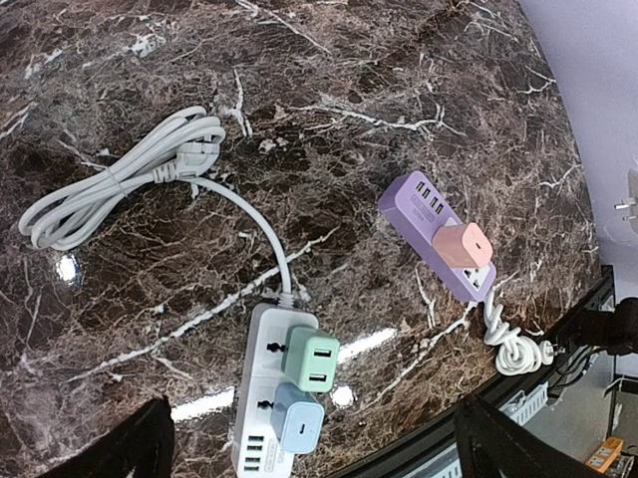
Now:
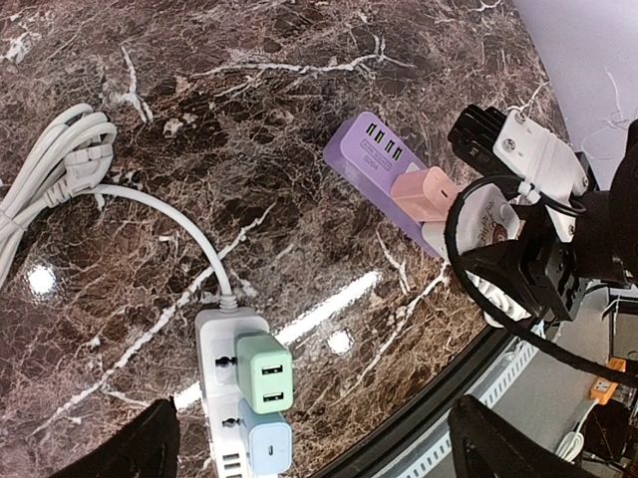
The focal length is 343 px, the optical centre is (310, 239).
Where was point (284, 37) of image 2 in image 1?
[365, 92]
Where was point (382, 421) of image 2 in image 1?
[390, 442]
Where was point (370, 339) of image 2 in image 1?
[395, 361]
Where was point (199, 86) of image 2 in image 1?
[293, 117]
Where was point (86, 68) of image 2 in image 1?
[201, 78]
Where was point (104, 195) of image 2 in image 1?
[199, 187]
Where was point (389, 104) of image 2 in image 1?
[441, 164]
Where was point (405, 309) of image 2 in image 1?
[428, 341]
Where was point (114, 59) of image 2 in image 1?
[226, 77]
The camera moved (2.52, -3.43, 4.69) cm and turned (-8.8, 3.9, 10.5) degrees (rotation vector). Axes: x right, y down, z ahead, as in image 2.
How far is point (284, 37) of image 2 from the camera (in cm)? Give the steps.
Same point in image 1: (365, 92)
Lens distortion: too large to triangulate
Depth by eye ≈ 26.5 cm
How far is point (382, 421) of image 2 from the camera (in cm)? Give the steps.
Same point in image 1: (390, 442)
Lens distortion: too large to triangulate
Depth by eye ≈ 31.2 cm
